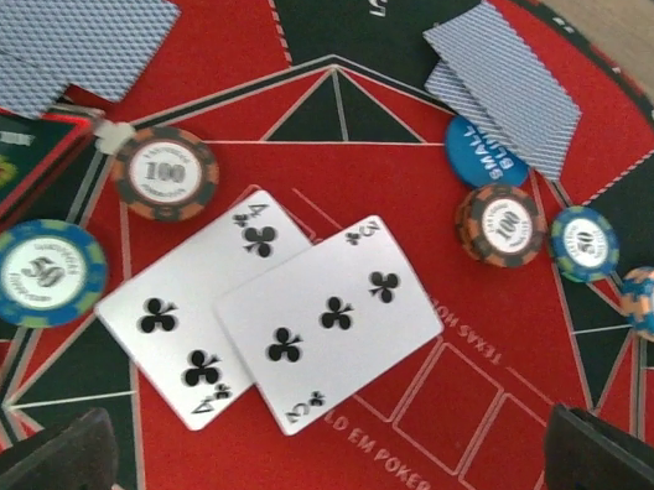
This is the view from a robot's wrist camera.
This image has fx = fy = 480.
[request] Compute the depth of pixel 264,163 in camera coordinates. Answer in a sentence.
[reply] The camera sees pixel 264,163 at a depth of 218 millimeters.
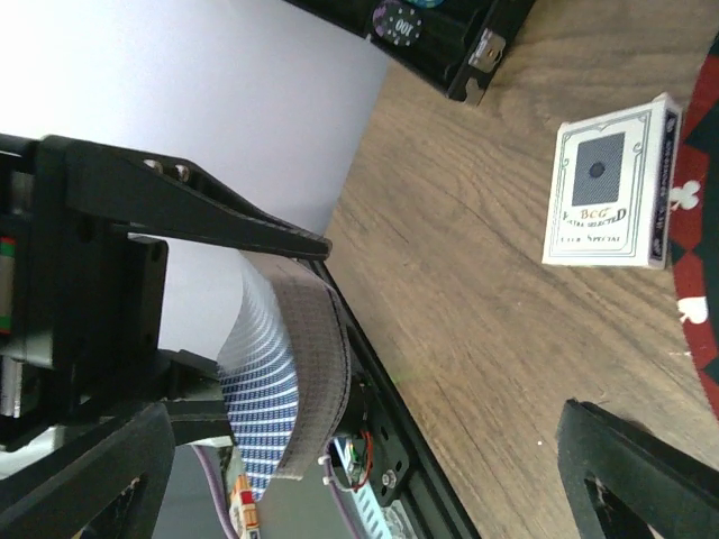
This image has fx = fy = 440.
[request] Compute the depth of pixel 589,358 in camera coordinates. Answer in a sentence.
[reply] The camera sees pixel 589,358 at a depth of 263 millimeters.
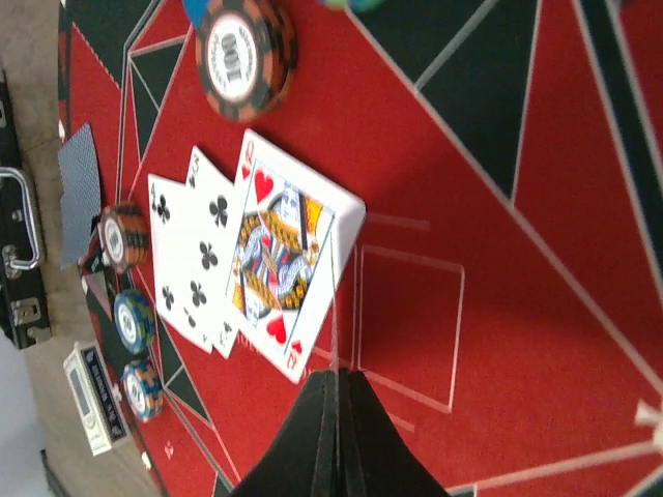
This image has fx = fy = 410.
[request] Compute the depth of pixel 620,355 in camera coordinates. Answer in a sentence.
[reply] The camera sees pixel 620,355 at a depth of 89 millimeters.
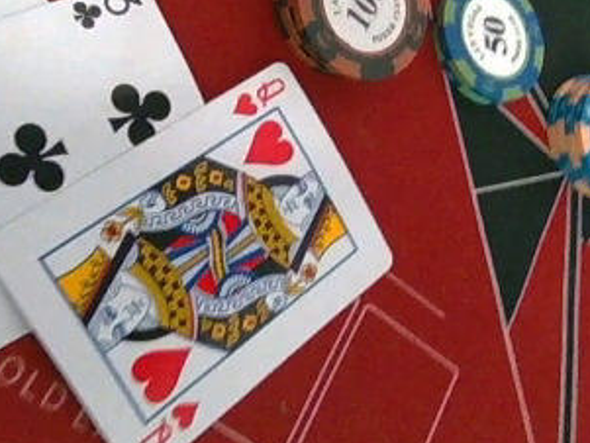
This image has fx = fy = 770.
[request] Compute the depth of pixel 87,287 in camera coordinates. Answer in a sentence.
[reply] The camera sees pixel 87,287 at a depth of 163 millimeters.
